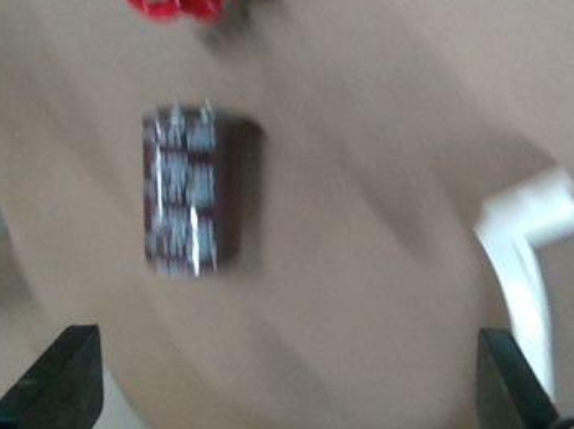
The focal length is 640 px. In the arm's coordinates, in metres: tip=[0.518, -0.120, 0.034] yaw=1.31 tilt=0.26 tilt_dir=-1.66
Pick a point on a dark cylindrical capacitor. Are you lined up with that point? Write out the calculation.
Dark cylindrical capacitor: pixel (191, 188)
Going straight down, the gripper lands at: (331, 297)
Offset right in the picture ≈ -0.034 m
Offset up in the picture ≈ 0.041 m
Picture right, in the arm's axes = (cos(yaw), sin(yaw)) = (cos(1.31), sin(1.31)) = (0.258, 0.966)
Picture up, in the arm's axes = (-sin(yaw), cos(yaw)) = (-0.966, 0.258)
Move = offset right × picture right + offset up × picture up = -0.034 × (0.258, 0.966) + 0.041 × (-0.966, 0.258) = (-0.048, -0.022) m
Target = tip + move = (0.518, -0.120) + (-0.048, -0.022) = (0.470, -0.142) m
Distance to move = √((-0.048)² + (-0.022)²) = 0.053 m
Lined up (within 0.02 m)? 0.053 ≥ 0.02, so no
